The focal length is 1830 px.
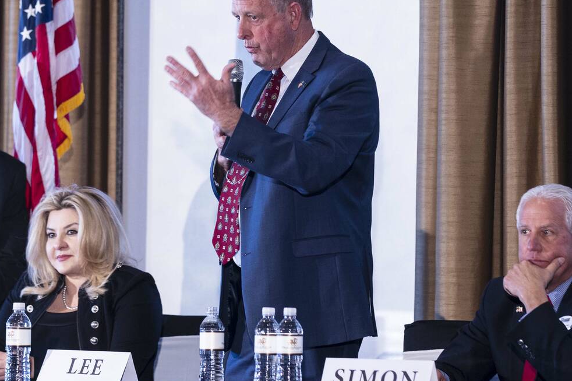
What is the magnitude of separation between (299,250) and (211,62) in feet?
14.9

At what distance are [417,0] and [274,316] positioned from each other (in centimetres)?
401

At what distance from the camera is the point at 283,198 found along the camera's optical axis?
5.26m

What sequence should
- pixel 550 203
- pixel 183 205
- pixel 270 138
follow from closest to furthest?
1. pixel 270 138
2. pixel 550 203
3. pixel 183 205

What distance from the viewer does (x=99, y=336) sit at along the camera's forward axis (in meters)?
6.53

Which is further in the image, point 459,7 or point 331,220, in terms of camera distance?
point 459,7

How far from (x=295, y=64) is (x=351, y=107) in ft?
1.41

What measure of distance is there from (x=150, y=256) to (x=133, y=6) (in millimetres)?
1374

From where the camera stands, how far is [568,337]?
5095 mm

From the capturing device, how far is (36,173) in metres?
8.83

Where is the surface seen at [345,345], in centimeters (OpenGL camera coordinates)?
(17, -44, -523)

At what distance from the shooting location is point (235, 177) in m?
5.58

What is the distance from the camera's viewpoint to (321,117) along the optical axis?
5.24 meters

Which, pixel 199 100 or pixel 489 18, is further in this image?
pixel 489 18

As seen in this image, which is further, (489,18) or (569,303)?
(489,18)

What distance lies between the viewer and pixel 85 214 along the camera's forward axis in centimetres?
705

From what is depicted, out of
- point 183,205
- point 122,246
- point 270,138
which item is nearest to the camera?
point 270,138

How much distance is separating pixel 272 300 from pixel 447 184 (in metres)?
2.88

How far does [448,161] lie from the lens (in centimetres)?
794

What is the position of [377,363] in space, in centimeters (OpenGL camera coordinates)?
(21, -39, -413)

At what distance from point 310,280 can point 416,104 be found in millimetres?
3647

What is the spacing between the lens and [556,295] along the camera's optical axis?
19.4 ft

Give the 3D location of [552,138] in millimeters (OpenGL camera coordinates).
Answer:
(1121, 219, -7682)
